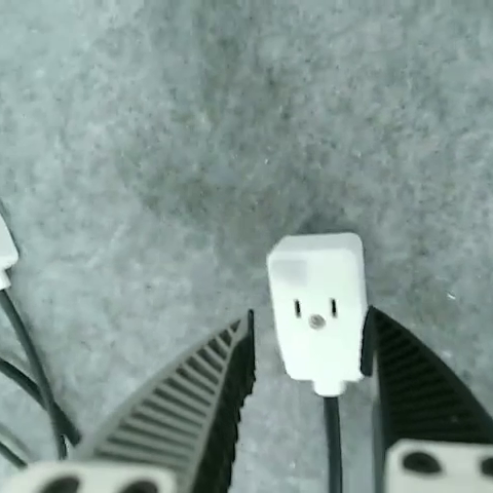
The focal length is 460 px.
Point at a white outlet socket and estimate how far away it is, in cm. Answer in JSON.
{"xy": [318, 298], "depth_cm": 16.5}
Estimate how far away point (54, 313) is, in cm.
20.4
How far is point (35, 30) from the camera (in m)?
0.16
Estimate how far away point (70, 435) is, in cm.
22.1
